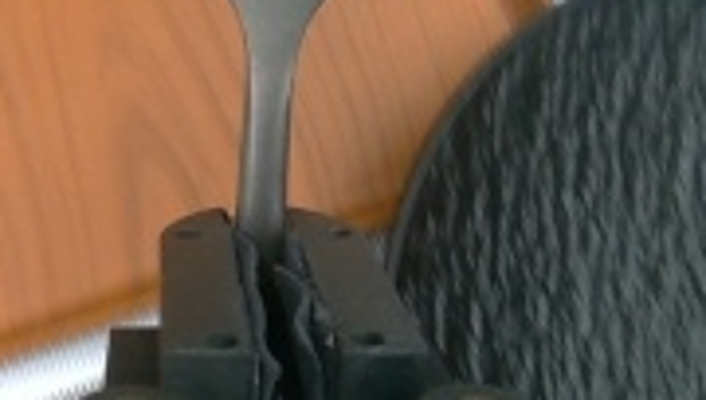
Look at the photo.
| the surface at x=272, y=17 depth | 10 centimetres |
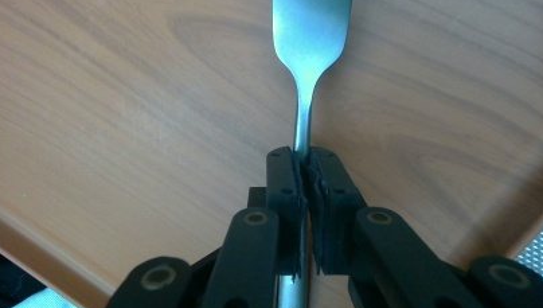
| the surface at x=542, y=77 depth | 9 centimetres |
